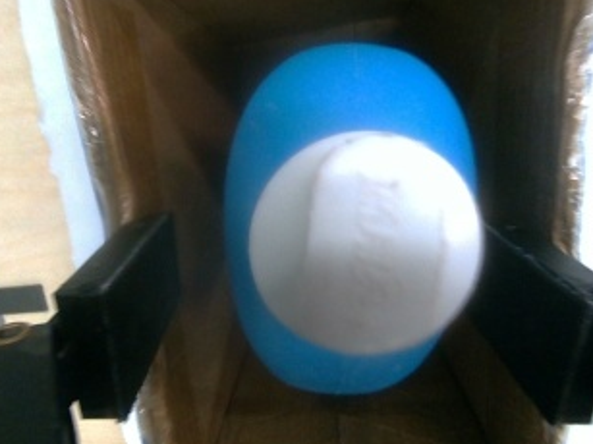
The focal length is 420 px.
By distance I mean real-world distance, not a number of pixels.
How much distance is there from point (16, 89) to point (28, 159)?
0.046 m

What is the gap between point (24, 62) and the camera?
26.2cm

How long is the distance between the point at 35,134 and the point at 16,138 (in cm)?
1.6

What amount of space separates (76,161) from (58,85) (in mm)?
47

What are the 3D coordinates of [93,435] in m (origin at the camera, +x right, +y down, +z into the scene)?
(-0.158, 0.166, 0.316)

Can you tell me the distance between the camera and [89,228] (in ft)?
0.906

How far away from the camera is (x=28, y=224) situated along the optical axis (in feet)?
0.960

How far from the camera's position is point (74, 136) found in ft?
0.857

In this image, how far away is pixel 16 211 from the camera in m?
0.291

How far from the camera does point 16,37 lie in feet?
0.847

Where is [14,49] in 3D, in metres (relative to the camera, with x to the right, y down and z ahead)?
(-0.182, -0.112, 0.261)

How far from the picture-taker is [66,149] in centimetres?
26.4

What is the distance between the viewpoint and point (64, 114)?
0.847 ft

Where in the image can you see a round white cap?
[360, 255]

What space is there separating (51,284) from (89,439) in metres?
0.126
